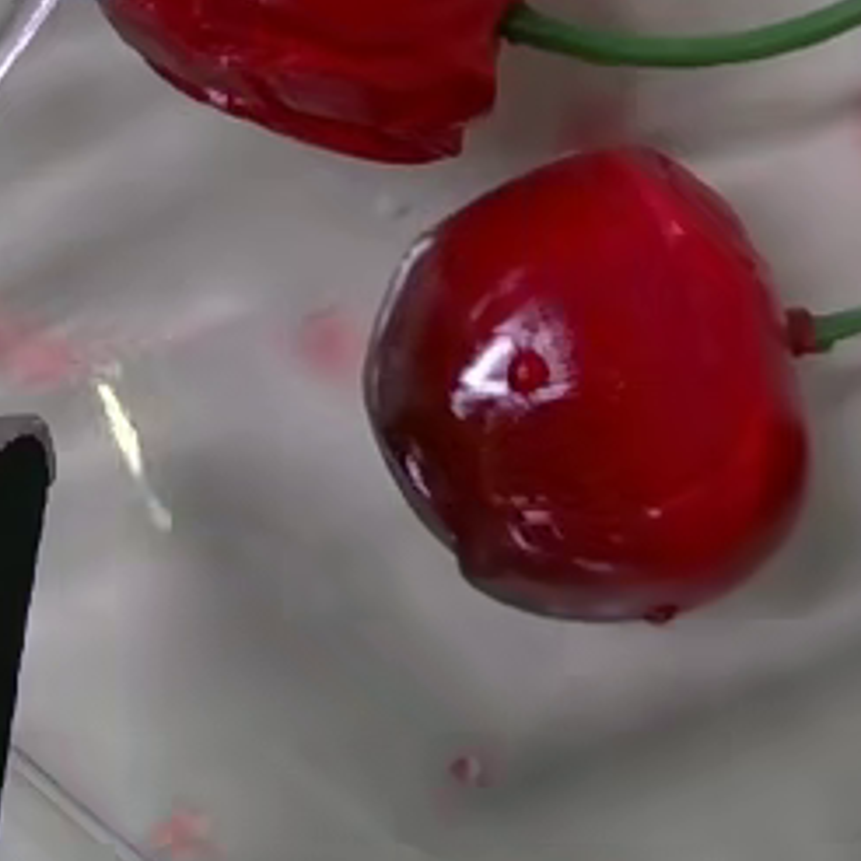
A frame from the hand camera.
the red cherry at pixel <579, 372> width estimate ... 1.2 inches
